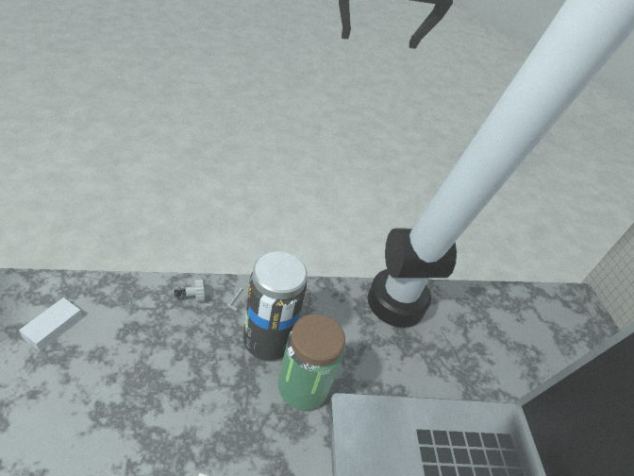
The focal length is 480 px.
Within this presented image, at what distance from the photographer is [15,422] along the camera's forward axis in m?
0.479

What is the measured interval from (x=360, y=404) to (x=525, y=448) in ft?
0.620

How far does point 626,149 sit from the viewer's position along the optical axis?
2.472 m

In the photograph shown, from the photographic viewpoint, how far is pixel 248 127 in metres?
2.045

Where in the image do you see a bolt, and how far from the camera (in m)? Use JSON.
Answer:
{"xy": [191, 291], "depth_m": 0.610}

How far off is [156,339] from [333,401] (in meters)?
0.224

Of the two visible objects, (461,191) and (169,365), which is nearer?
(461,191)

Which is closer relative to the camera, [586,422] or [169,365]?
[586,422]

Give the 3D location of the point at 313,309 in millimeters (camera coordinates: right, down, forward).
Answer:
(-5, 96, 648)

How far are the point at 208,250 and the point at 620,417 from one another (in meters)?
1.233

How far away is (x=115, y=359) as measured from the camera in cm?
54.7

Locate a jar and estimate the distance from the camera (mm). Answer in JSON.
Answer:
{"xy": [274, 303], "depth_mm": 499}

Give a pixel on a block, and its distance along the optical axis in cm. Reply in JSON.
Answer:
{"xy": [51, 324], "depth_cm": 54.5}

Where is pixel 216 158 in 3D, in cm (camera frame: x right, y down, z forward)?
(-39.4, -31.1, 185.9)

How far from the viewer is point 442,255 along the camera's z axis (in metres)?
0.571

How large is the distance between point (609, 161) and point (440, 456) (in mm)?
2305

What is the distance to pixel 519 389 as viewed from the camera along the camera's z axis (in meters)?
0.616

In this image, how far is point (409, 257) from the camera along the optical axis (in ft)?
1.873

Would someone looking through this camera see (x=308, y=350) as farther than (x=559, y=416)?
No

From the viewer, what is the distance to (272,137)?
2.025 m
